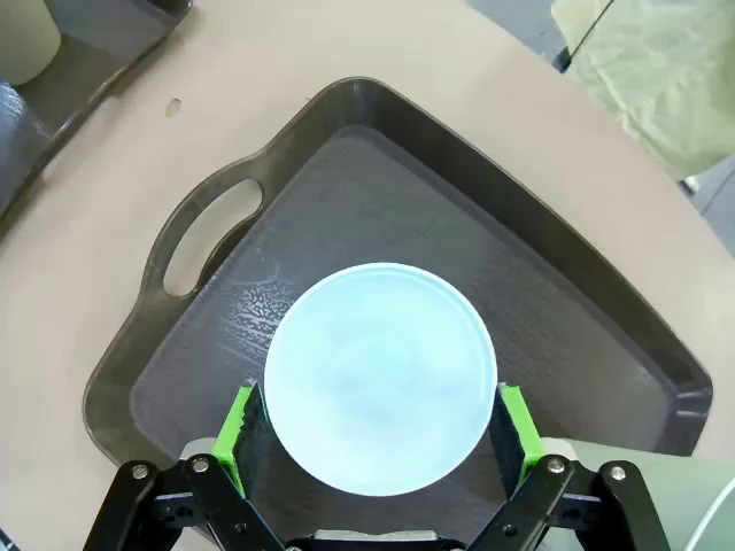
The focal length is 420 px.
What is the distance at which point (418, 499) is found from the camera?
23.5 cm

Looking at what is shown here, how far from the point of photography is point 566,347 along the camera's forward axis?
0.867 feet

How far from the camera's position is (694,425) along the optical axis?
0.255m

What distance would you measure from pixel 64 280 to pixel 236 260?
0.127 metres

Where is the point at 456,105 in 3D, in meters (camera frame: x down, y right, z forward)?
(-0.136, 0.066, 0.286)

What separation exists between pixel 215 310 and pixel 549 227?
0.720 feet

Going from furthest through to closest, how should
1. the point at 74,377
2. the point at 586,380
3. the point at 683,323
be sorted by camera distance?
the point at 683,323
the point at 586,380
the point at 74,377

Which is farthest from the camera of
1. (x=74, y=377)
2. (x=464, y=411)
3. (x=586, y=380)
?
(x=586, y=380)

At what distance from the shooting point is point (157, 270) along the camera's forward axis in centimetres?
21.1

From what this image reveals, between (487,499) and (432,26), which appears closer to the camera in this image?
(487,499)

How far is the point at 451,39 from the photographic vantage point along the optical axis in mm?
297

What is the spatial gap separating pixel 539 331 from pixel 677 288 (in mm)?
161

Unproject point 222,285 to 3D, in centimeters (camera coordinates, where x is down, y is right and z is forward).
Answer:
(-0.1, -8.9, 24.1)

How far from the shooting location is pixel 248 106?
0.867ft

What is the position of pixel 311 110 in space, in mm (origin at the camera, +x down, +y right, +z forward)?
(-110, -36, 242)

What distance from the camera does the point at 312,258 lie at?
25.0cm

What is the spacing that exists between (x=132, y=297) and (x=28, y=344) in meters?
0.096

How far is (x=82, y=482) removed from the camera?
211 mm

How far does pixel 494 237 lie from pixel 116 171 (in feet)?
0.870

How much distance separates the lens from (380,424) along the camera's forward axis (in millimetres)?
188

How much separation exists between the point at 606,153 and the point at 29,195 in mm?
467

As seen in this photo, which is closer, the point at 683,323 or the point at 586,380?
the point at 586,380

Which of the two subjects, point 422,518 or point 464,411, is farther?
point 422,518
